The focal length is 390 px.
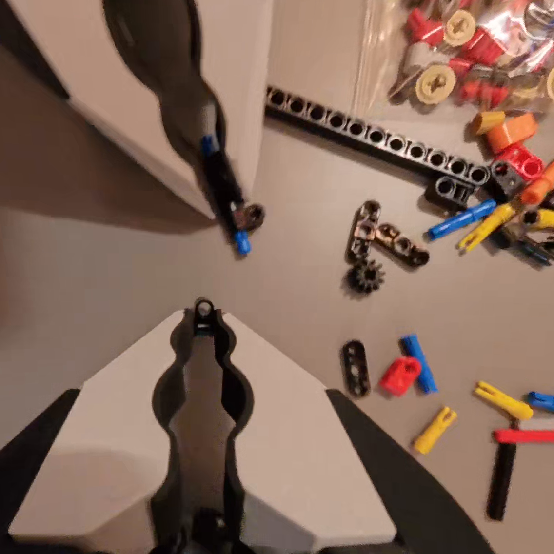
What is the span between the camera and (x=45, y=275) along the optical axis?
0.155 meters

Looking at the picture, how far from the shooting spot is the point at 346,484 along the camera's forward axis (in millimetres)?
69

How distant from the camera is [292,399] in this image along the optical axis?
0.090 meters

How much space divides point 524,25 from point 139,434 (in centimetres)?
19.6

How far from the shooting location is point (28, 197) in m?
0.159

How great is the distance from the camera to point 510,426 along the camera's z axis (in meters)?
0.167

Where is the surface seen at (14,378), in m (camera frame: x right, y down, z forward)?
(-0.112, 0.043, 0.146)

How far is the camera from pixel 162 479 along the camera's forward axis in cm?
6.3

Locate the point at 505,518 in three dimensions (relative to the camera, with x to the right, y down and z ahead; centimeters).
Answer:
(9.0, 9.9, 16.0)

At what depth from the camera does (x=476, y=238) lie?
6.78 inches

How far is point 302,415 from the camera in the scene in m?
0.085

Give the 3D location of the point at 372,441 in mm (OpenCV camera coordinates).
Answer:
(19, 35, 81)

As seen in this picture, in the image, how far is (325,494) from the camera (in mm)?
66
